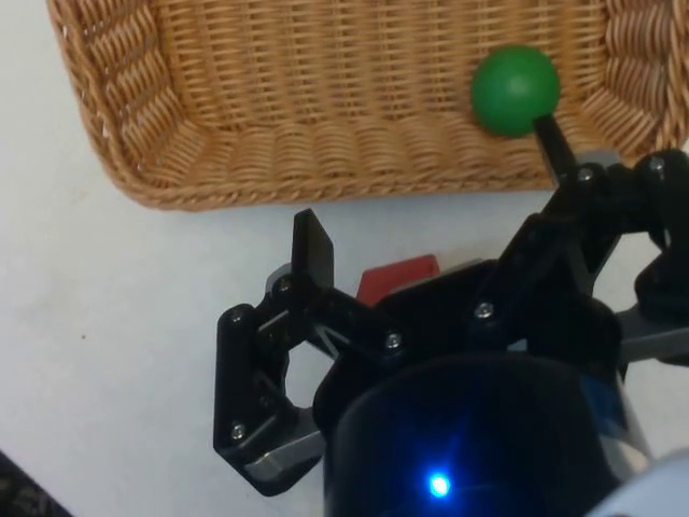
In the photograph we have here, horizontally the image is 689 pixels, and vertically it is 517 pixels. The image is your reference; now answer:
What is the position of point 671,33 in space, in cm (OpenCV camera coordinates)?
(14.1, -10.3, 28.7)

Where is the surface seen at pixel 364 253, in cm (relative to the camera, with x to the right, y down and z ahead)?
(1.2, -1.1, 42.6)

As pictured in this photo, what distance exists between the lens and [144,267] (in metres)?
0.461

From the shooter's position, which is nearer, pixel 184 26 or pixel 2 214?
pixel 184 26

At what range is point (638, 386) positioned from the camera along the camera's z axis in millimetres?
437

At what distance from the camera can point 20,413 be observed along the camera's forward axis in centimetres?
55.1

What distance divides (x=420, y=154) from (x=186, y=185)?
0.128m

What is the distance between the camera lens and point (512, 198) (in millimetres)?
392

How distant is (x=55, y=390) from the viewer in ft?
1.745

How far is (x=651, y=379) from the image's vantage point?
1.422 feet

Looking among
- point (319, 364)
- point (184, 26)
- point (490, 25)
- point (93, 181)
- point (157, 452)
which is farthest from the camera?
point (157, 452)

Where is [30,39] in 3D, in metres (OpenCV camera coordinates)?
(-0.189, -0.138, 0.395)

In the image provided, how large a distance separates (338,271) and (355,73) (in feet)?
0.431

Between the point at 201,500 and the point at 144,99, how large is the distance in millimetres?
351

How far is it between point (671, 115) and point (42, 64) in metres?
0.351

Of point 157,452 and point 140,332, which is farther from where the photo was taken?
point 157,452

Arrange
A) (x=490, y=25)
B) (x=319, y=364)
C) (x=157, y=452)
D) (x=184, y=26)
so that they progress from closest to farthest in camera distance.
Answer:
(x=490, y=25)
(x=184, y=26)
(x=319, y=364)
(x=157, y=452)

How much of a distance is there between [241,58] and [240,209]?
98 mm

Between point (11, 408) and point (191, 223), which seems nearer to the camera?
point (191, 223)

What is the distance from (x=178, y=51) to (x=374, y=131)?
12.1cm

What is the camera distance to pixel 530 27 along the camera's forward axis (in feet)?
1.115

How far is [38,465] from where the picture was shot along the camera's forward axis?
58.0 cm

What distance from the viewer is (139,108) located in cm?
36.4
